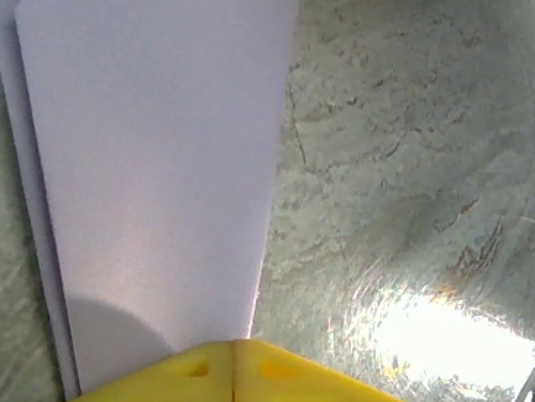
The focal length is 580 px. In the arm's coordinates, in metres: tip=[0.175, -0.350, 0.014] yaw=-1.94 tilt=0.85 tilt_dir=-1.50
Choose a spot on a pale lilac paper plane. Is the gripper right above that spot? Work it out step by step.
Pale lilac paper plane: at (157, 15)
Going straight down, the gripper lands at: (211, 366)
Offset right in the picture: about -0.012 m
Offset up in the picture: about 0.056 m
Picture right, in the arm's axes = (cos(yaw), sin(yaw)) = (cos(-1.94), sin(-1.94)) = (-0.361, -0.933)
Picture up, in the arm's axes = (-sin(yaw), cos(yaw)) = (0.933, -0.361)
Move = offset right * picture right + offset up * picture up = -0.012 * (-0.361, -0.933) + 0.056 * (0.933, -0.361) = (0.057, -0.009) m
Target = tip + move = (0.175, -0.350) + (0.057, -0.009) = (0.232, -0.359) m
Distance to move = sqrt(0.057^2 + (-0.009)^2) = 0.058 m
Lined up (within 0.02 m)? 0.058 >= 0.02, so no
